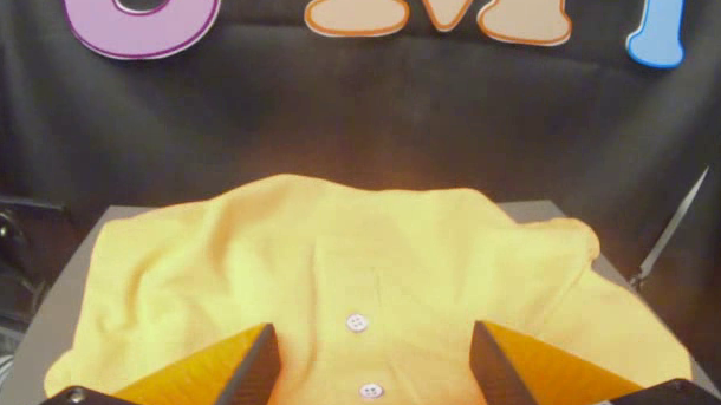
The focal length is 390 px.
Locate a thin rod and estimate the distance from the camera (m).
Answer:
(674, 226), 0.752 m

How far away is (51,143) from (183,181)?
26.1cm

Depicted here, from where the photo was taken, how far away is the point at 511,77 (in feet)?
1.434

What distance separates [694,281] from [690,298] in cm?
6.3

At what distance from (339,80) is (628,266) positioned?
85.8 centimetres

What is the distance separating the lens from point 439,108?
1.520 feet

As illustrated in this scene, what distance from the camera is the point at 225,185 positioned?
541 millimetres

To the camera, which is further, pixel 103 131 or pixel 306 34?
pixel 103 131

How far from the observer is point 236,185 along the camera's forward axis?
21.26 inches

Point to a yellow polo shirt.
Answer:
[350,269]

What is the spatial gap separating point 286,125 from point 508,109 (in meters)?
0.291

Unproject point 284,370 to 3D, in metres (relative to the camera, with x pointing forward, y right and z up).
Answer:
(0.136, -0.030, -0.075)

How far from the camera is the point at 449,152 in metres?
0.506

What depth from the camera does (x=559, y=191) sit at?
56.2 centimetres

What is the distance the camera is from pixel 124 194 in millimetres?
547

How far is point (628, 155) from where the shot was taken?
0.528 metres

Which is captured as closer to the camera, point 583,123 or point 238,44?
point 238,44

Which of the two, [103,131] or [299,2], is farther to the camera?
[103,131]

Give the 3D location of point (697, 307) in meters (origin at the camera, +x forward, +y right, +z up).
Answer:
(0.712, 0.902, -0.354)
